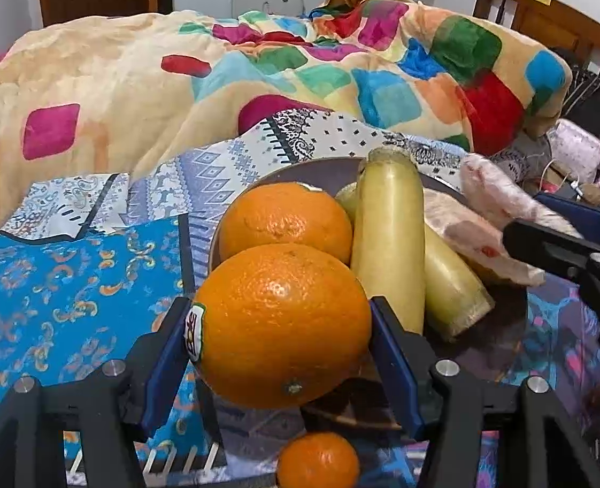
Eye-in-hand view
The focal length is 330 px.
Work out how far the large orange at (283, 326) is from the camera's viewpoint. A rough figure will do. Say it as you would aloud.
ninety millimetres
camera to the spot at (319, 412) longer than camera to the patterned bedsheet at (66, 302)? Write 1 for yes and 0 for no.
0
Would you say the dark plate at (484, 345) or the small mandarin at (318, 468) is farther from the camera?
the dark plate
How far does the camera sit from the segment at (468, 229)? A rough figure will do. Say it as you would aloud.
one hundred eighty-eight millimetres
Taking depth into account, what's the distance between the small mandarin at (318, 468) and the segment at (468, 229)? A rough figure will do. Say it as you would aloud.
one hundred fifty-nine millimetres
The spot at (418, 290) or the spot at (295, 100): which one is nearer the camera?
the spot at (418, 290)
